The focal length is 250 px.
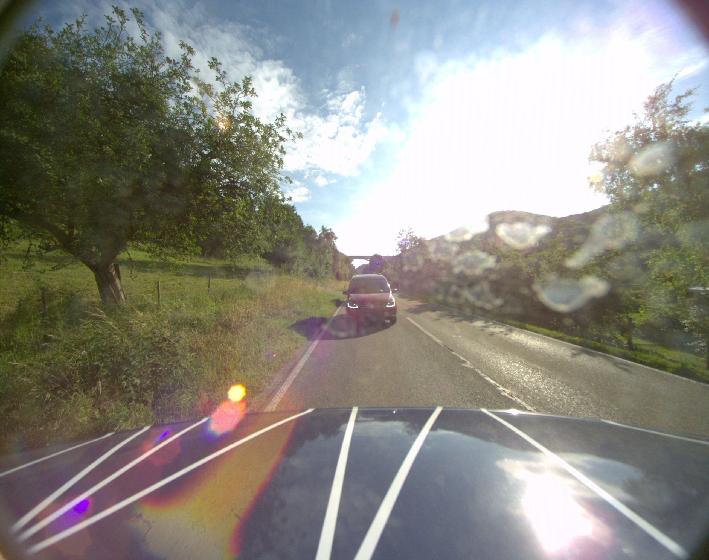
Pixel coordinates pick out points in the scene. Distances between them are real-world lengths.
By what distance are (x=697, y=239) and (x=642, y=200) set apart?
13.1ft

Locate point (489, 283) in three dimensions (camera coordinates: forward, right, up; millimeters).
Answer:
(15307, 8188, -50)

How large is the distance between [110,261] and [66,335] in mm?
1637

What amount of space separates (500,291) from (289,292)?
1348 centimetres

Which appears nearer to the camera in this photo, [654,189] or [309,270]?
[654,189]

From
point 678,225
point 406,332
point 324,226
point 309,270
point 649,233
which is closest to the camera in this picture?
point 406,332

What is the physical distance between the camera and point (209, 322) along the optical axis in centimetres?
636

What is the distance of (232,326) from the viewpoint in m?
6.49

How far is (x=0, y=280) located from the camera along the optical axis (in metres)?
9.60

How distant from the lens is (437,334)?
7.31 metres

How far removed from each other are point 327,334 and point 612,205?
13.9m

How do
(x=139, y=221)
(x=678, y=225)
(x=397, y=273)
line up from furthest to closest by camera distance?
(x=397, y=273) > (x=678, y=225) > (x=139, y=221)

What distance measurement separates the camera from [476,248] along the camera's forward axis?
18.6 m

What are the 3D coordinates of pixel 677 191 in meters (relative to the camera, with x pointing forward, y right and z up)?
(9.24, 11.94, 3.39)

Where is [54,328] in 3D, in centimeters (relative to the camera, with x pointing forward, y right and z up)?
(439, -531, -80)

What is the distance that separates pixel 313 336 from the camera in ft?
25.4

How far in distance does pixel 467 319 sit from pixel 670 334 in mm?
8510

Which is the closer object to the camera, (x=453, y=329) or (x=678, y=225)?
(x=453, y=329)

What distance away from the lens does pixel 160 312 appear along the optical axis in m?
7.01

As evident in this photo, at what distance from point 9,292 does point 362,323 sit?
491 inches

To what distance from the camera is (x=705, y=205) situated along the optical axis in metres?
8.32

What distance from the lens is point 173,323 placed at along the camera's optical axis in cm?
619

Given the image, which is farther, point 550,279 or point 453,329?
point 550,279
